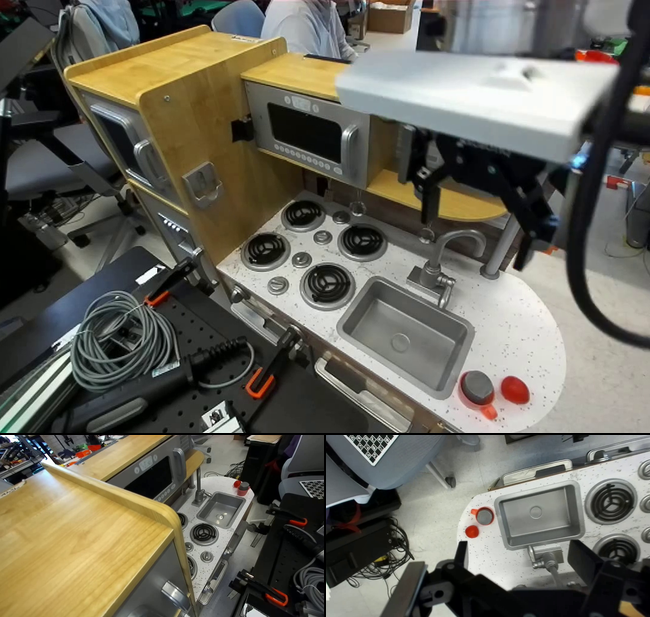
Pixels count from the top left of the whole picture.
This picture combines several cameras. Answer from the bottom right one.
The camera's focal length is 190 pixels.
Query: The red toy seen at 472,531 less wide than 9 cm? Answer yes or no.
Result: yes
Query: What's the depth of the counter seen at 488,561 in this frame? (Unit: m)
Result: 0.650 m
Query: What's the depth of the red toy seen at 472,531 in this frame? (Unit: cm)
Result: 59.3 cm
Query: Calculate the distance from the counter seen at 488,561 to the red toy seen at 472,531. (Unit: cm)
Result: 13.1 cm
